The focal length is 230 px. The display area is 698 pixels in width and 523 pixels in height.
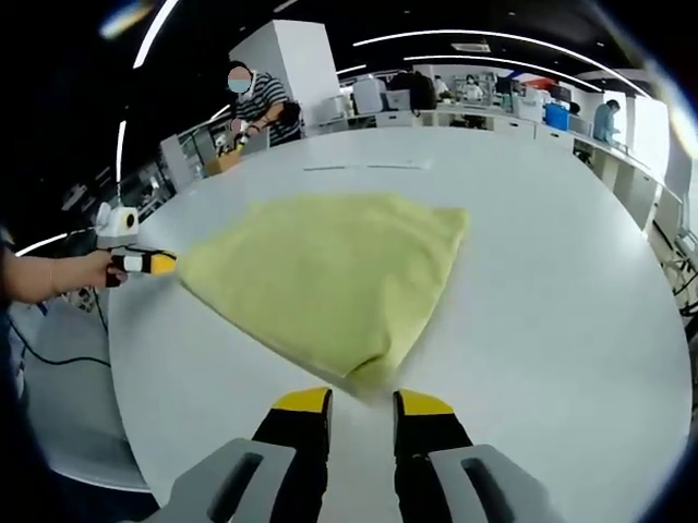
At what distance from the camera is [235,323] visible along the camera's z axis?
0.568ft

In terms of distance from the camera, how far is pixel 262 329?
161mm

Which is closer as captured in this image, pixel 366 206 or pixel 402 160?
pixel 366 206

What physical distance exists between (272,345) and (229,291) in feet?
0.298

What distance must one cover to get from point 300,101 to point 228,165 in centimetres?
187.8

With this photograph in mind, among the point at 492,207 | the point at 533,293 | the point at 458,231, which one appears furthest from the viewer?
the point at 492,207

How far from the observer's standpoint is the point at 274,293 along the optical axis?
18.2 centimetres

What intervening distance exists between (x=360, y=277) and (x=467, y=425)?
11.9cm

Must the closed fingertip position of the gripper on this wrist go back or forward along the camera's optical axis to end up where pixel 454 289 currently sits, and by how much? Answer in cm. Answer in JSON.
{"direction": "forward", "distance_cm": 2.6}

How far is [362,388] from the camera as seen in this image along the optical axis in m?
0.118

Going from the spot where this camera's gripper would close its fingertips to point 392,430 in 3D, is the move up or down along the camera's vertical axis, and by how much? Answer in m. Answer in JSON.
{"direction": "down", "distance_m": 0.019}

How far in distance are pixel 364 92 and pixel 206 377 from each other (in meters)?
2.688

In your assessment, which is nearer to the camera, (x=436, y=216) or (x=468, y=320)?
(x=468, y=320)

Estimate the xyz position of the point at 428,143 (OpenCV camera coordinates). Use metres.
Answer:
(0.187, -0.370, 0.516)

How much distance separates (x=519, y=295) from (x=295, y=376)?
0.160 metres

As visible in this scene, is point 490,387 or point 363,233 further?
point 363,233

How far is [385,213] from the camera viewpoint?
0.222 meters

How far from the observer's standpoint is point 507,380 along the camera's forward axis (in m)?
0.098

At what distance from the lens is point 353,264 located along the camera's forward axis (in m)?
0.179

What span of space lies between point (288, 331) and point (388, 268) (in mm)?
84

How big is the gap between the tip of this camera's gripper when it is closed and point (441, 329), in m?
0.048

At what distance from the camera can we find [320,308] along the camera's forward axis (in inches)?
6.27

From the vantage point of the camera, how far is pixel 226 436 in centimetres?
10.7

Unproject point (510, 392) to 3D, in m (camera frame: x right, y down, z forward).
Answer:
(0.081, 0.059, 0.093)

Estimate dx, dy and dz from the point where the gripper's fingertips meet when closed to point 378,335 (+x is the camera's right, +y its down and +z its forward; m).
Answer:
(0.001, -0.025, 0.004)

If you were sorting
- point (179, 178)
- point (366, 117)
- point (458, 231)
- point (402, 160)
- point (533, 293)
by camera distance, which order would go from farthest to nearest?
point (179, 178) > point (366, 117) > point (402, 160) > point (458, 231) > point (533, 293)

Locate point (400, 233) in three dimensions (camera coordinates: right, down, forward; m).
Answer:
(0.036, -0.041, 0.191)
